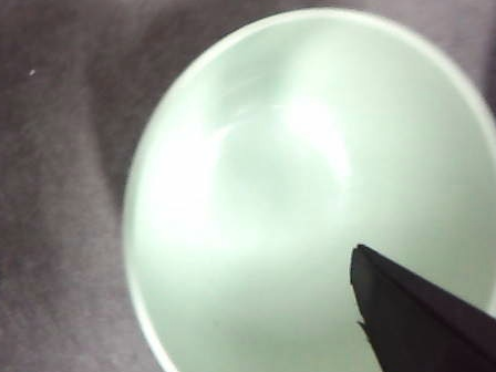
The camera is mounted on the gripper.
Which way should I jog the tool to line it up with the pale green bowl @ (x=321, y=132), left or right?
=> right
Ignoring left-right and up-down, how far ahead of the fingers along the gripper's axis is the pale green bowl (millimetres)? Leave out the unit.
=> 98
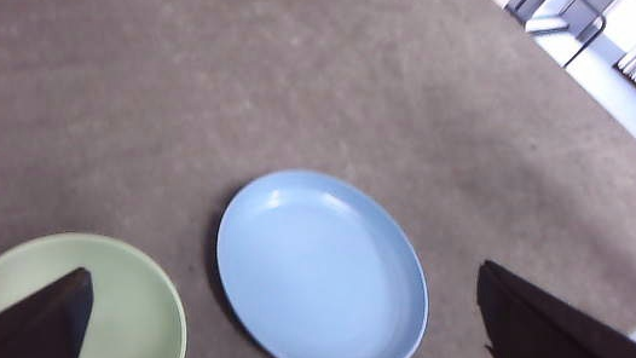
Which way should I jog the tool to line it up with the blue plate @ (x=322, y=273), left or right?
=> right
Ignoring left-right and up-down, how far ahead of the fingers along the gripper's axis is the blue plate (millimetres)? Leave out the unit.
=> 312
